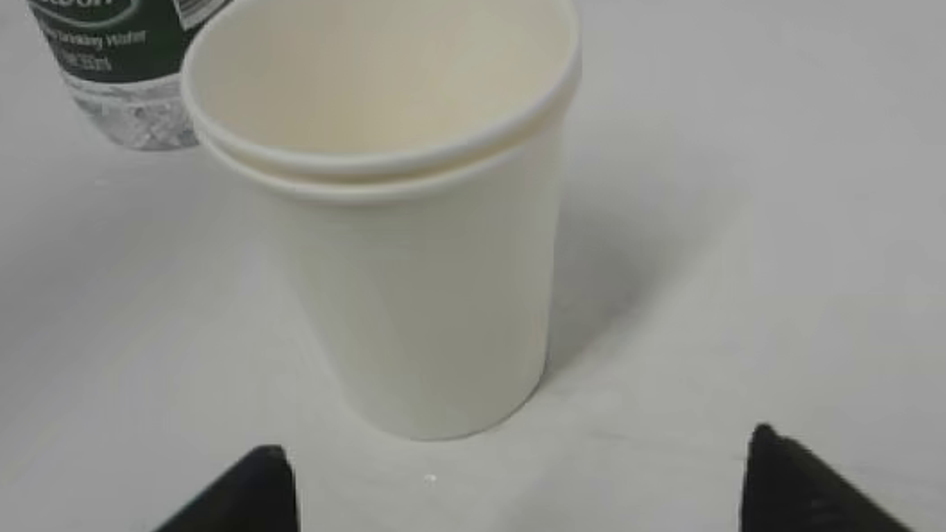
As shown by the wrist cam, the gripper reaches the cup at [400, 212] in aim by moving up.
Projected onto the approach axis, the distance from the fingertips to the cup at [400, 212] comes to 4 cm.
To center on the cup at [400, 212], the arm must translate left.
